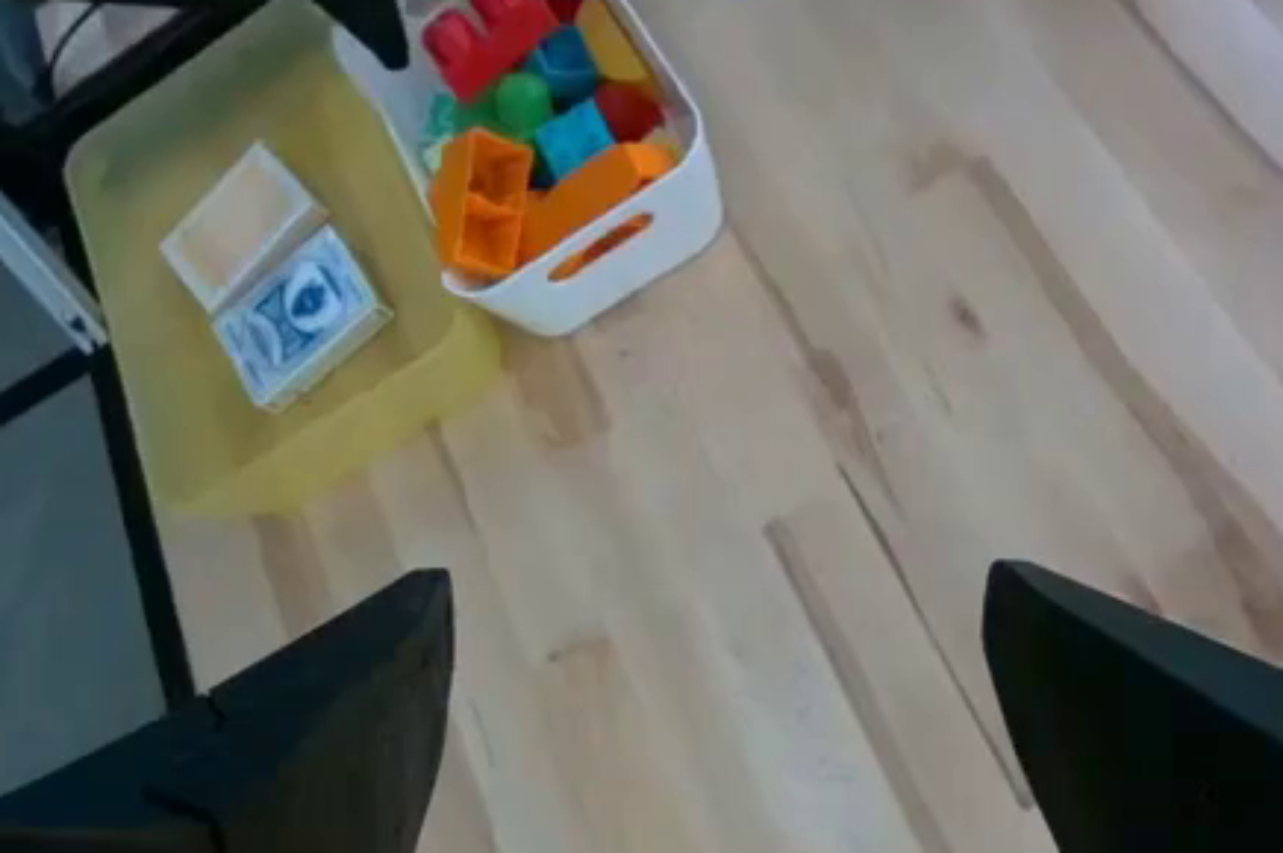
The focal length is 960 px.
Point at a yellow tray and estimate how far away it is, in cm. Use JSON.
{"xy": [133, 186], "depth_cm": 58.4}
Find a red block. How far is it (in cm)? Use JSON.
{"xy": [472, 54], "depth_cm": 47.2}
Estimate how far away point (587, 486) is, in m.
0.48
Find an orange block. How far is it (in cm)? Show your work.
Position in the image: (481, 186)
Opposite edges: (467, 272), (488, 133)
Size in the image = √((488 − 467)² + (272 − 133)²) = 141 px
Physical size ≈ 6.9 cm
Distance from the camera = focal length × physical size / size in the image = 960 × 6.9 / 141 = 47.0 cm
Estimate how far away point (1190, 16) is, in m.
0.44
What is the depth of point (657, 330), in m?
0.49
